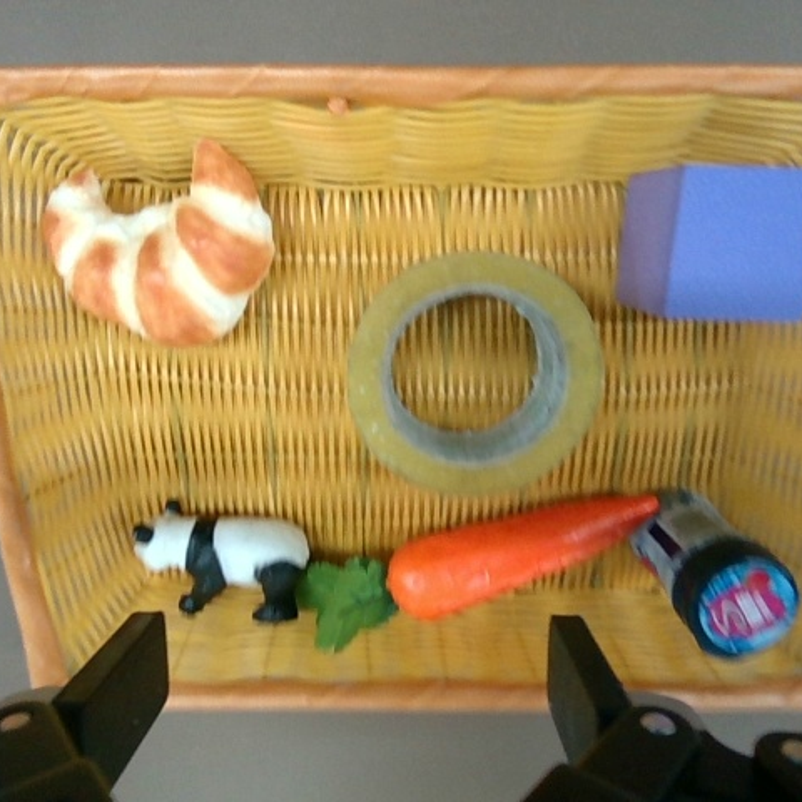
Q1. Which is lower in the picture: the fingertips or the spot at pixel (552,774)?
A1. the spot at pixel (552,774)

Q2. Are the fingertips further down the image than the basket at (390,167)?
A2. yes

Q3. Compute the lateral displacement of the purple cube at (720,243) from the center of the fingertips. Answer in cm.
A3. right 14.0

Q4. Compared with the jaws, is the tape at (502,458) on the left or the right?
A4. right

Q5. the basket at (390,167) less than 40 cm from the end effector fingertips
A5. yes

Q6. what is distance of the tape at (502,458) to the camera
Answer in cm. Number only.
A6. 29.8

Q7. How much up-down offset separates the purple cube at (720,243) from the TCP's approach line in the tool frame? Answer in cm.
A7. up 12.0

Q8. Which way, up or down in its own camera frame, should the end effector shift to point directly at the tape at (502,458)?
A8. up

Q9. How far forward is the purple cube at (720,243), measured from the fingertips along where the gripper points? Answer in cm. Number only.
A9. 10.6

